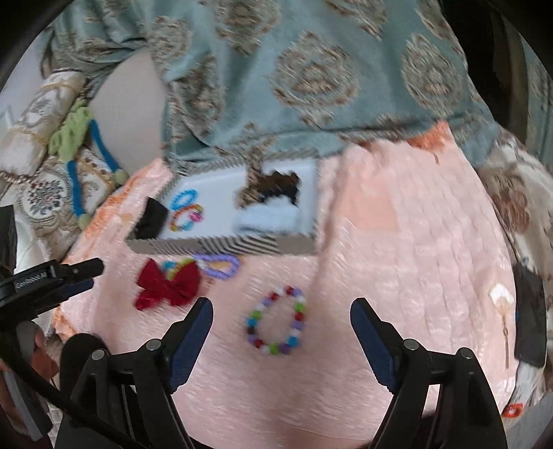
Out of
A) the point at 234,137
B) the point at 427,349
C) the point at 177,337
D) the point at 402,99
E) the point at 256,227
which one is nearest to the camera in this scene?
the point at 177,337

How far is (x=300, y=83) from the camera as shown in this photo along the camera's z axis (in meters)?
0.39

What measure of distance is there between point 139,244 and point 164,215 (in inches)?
3.52

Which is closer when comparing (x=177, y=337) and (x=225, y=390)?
(x=177, y=337)

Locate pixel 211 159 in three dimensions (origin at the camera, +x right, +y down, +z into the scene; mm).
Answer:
(-177, -228, 514)

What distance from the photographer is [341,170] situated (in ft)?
1.10

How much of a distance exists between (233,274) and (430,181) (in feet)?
1.17

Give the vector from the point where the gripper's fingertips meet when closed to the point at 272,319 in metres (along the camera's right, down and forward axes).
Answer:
(-0.007, 0.038, 0.077)

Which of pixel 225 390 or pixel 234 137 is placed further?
pixel 234 137

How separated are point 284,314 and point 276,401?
0.09m

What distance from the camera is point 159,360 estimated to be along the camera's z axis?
0.201ft

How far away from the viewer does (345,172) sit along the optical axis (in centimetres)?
31.9

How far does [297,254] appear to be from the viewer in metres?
0.26

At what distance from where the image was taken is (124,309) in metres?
0.25

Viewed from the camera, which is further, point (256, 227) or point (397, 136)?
point (397, 136)

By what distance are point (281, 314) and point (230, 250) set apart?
4.28 inches

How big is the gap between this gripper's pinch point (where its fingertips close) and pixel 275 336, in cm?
8.2

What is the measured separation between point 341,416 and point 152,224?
0.39 meters

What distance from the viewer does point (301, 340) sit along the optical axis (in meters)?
0.18

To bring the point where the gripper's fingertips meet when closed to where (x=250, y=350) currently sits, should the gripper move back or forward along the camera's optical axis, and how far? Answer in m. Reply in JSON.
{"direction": "forward", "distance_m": 0.059}

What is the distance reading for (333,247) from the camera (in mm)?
232

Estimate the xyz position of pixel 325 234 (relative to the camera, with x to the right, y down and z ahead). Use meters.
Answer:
(0.059, -0.013, 0.262)

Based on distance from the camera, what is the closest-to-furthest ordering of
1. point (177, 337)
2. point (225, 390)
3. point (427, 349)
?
point (177, 337) < point (427, 349) < point (225, 390)

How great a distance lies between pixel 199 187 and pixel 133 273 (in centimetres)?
23.2

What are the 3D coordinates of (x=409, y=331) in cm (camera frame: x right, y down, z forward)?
(12.4, 8.2, 16.3)

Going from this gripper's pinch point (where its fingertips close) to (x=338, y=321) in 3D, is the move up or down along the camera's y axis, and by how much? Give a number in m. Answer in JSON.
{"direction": "down", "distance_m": 0.034}

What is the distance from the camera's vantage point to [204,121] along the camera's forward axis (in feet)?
1.62
